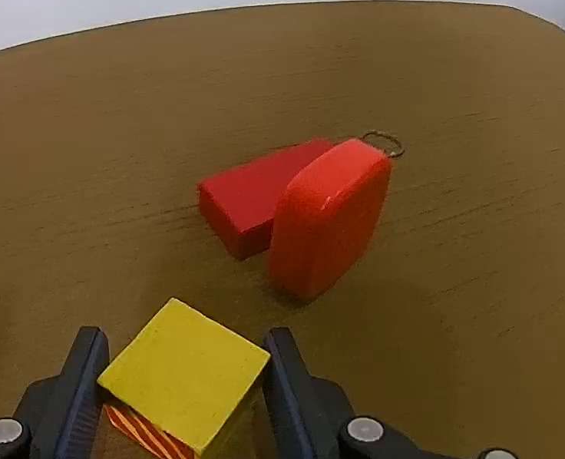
Prompt: Tell me how far into the scene the spot at (373, 295) sits, measured from the camera. Report lengths in m. Just the number.
Response: 0.161

Prompt: Is the spot at (368, 46) nearer to the camera than the spot at (80, 196), or the other way round?
Response: spot at (80, 196)

Prompt: For my depth test, please say which of the spot at (7, 164) and the spot at (285, 384) is the farther object.
Response: spot at (7, 164)

Prompt: What's the z-distance of the spot at (372, 285) from the camera? Report lengths in m. Just the number.
Response: 0.164

Prompt: How far from the camera would you say the spot at (457, 76) is? Report lengths in m. Just the number.
Response: 0.279

